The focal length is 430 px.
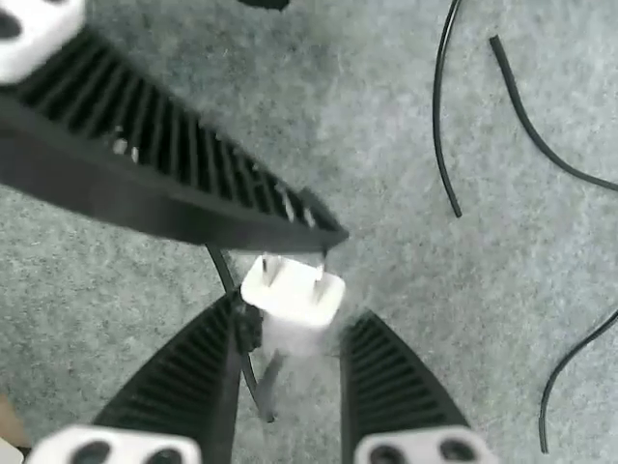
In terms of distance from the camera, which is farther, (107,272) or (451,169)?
(451,169)

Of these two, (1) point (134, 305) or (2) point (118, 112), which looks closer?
(2) point (118, 112)

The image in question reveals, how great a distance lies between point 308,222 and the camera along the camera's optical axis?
0.299ft

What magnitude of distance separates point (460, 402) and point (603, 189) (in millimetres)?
161

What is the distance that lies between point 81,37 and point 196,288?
16.9 cm

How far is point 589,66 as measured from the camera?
23.6cm

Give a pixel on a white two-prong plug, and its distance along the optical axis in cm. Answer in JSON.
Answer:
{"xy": [291, 295], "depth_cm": 11.1}

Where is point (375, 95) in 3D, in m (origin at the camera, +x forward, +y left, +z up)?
(0.215, -0.028, 0.068)

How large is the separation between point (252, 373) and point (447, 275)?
12.7cm

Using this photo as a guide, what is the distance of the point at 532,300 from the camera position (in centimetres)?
27.6

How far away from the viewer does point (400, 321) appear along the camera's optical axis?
259 mm

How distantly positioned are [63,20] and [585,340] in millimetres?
328

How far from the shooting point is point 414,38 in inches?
8.33

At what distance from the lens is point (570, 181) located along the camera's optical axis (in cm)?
25.6

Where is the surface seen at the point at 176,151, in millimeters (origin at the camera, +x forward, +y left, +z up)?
(74, 24, 14)

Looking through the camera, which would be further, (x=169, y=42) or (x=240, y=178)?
(x=169, y=42)

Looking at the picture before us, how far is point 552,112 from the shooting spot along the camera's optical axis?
0.787 ft

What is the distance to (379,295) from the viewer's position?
0.822ft
